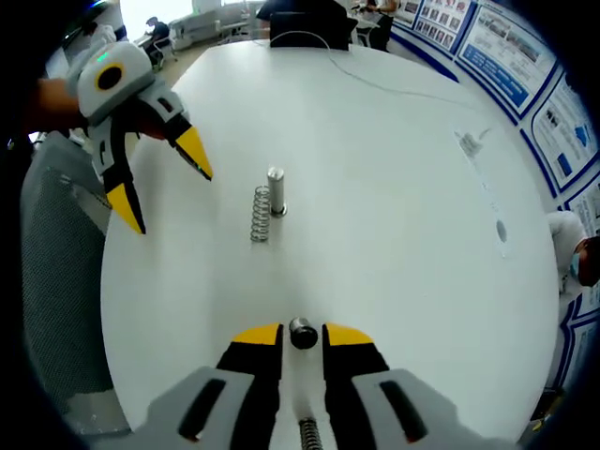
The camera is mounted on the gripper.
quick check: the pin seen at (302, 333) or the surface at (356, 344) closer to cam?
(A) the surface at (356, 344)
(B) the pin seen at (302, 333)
A
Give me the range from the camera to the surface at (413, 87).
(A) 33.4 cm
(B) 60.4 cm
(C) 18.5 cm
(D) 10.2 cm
A
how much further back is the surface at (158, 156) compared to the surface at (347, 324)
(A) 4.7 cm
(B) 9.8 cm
A
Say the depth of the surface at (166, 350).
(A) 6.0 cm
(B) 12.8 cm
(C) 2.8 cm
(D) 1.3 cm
B
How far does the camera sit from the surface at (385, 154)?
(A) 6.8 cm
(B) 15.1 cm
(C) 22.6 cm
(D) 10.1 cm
C
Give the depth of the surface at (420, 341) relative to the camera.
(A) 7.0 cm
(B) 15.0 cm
B
